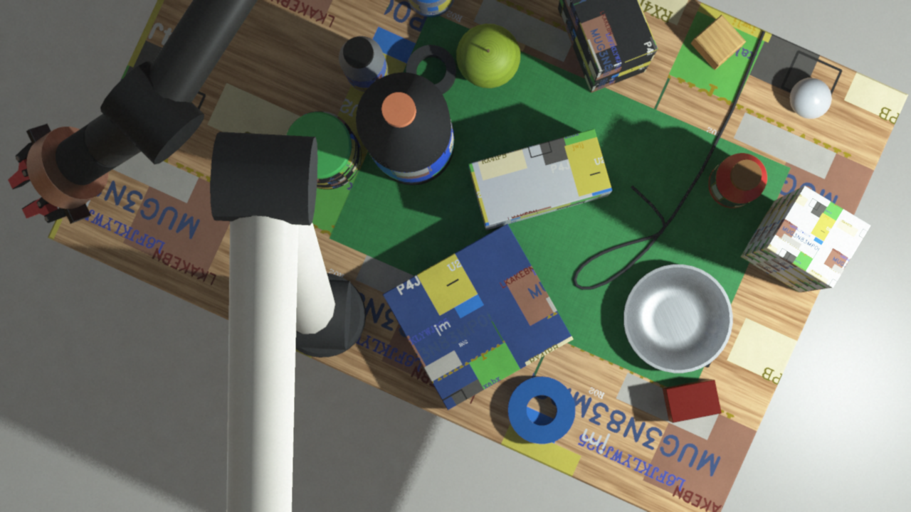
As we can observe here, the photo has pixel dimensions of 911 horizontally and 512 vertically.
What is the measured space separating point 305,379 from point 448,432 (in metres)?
0.209

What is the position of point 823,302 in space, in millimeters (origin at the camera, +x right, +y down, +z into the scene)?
(503, 64, 2668)

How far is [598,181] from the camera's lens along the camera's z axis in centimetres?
198.1

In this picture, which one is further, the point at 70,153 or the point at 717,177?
the point at 717,177

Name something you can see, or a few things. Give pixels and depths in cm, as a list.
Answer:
- ball (811,98): 201.4 cm
- block (718,42): 202.3 cm

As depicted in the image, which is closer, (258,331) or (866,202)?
(258,331)

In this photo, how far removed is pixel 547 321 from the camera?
2.000m

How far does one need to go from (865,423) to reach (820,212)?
87.8 centimetres

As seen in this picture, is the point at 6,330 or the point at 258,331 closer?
the point at 258,331

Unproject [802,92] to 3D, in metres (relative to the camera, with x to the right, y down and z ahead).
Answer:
(0.359, -0.170, 2.018)

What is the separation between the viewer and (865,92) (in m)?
2.056

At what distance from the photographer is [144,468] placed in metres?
2.676

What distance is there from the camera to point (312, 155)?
1465 mm

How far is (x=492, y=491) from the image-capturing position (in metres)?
2.666

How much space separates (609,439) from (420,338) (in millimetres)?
228

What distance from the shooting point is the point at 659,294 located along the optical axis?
2046 millimetres

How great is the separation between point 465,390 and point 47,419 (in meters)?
0.895

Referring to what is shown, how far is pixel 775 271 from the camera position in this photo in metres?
1.991
